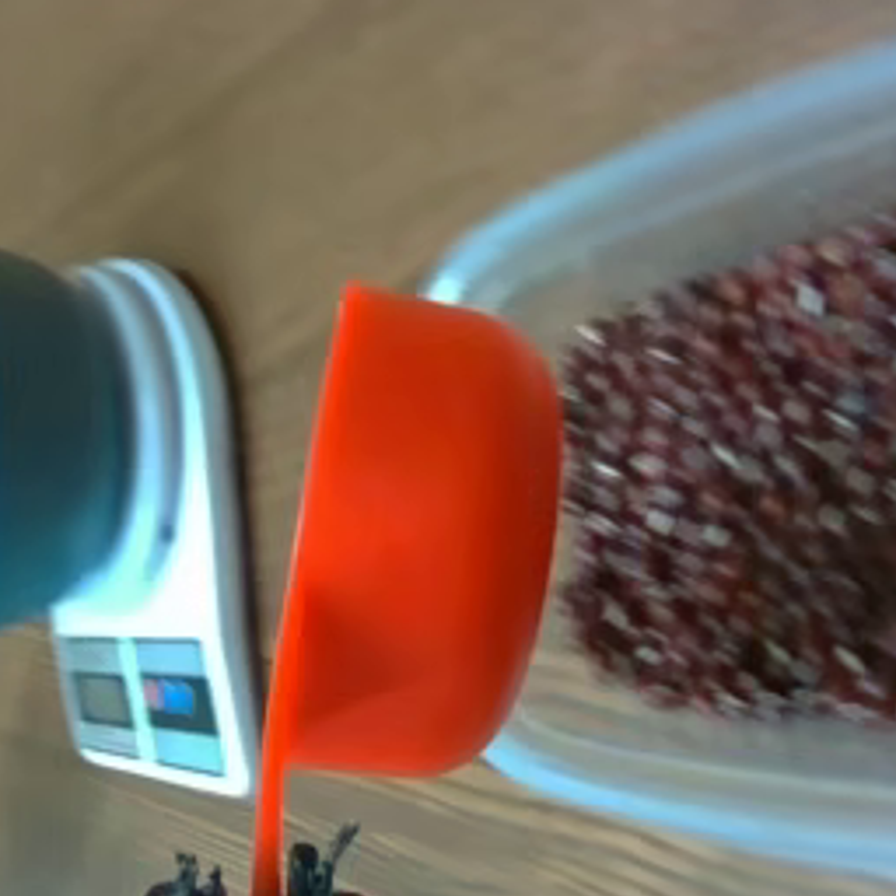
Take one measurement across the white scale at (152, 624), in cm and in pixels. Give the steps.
Real size ≈ 21.5 cm
Opposite edges: (126, 259), (163, 779)
Size in pixels = √((163 - 126)² + (779 - 259)²) = 521 px
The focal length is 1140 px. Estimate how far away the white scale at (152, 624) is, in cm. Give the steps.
Distance from the camera = focal length · real size / size in pixels = 1140 · 21.5 / 521 = 47.0 cm
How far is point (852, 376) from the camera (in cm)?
20.7
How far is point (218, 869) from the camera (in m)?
0.473
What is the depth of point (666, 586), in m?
0.237
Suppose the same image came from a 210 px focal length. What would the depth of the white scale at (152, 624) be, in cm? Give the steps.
Distance from the camera = focal length · real size / size in pixels = 210 · 21.5 / 521 = 8.7 cm
